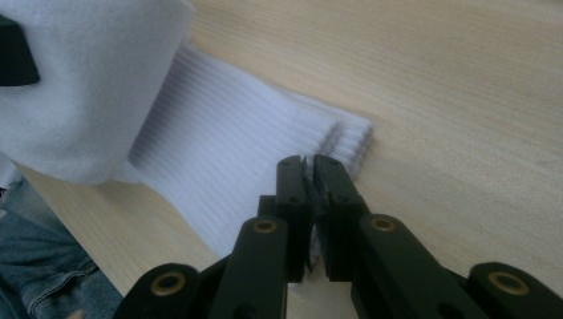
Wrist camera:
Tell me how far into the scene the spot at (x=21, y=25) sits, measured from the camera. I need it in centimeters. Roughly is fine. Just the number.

8

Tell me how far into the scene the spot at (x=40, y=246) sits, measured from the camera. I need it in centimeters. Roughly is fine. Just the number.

24

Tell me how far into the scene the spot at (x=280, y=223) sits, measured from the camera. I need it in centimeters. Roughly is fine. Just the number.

7

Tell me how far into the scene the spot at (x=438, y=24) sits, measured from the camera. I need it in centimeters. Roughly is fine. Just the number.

12

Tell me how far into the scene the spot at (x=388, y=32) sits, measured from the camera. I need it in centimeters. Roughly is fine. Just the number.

12

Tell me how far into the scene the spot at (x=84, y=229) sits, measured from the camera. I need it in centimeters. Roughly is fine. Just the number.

16

